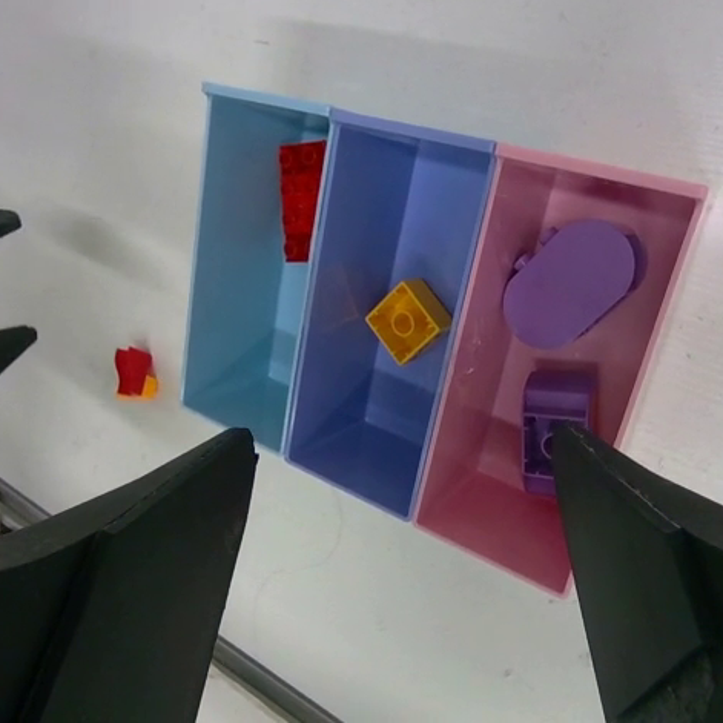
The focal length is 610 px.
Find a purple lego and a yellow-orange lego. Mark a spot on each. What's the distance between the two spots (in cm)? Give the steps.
Purple lego: pixel (585, 269), depth ≈ 25.1 cm
Yellow-orange lego: pixel (409, 320), depth ≈ 30.9 cm
Gap across the image ≈ 7.6 cm
Depth gap = 30.9 − 25.1 = 5.8 cm
Total distance = √(gap across the image² + depth gap²) = √(7.6² + 5.8²) = 9.6 cm
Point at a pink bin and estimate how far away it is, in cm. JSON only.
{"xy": [476, 507], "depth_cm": 29.5}
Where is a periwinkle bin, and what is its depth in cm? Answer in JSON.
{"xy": [401, 209], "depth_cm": 31.7}
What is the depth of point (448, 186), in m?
0.307
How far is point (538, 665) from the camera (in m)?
0.343
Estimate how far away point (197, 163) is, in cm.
38.5
